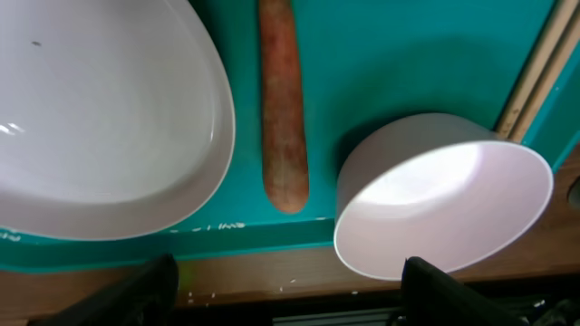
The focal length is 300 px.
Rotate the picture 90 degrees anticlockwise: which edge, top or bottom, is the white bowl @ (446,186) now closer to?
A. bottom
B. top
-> B. top
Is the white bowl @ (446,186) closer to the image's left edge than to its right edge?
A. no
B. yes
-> A. no
